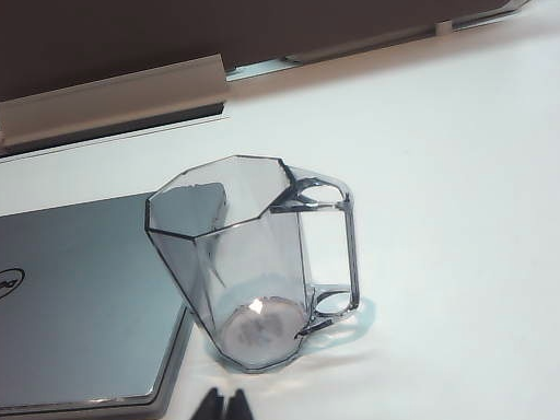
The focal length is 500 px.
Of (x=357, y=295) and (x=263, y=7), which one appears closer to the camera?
(x=357, y=295)

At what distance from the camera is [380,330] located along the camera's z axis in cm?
29.0

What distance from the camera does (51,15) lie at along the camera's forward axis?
70.8 centimetres

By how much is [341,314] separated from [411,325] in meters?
0.041

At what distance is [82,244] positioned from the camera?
40.7cm

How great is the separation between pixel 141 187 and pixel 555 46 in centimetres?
50.9

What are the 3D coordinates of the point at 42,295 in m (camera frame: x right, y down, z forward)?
(-0.172, 0.062, 0.358)

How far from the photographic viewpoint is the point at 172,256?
24.4cm

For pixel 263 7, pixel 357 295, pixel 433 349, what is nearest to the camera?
pixel 433 349

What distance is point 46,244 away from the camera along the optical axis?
0.420 meters

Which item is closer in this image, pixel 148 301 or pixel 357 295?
pixel 357 295

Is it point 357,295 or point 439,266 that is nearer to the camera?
point 357,295

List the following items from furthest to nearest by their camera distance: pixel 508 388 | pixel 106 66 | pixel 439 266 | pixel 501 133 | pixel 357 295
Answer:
1. pixel 106 66
2. pixel 501 133
3. pixel 439 266
4. pixel 357 295
5. pixel 508 388

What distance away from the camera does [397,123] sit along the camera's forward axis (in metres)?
0.519

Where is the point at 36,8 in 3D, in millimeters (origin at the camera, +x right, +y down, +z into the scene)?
(-342, -284, 702)

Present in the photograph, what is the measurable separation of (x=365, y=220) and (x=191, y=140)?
0.296 metres

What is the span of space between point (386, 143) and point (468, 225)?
0.512 ft

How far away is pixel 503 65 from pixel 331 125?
0.219 metres

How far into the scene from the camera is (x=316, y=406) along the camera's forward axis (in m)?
0.256

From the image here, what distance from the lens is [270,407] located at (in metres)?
0.262

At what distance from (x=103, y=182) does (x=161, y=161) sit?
0.068 meters

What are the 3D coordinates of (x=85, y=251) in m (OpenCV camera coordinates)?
(-0.155, 0.033, 0.397)

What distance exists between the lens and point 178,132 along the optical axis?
63.8cm
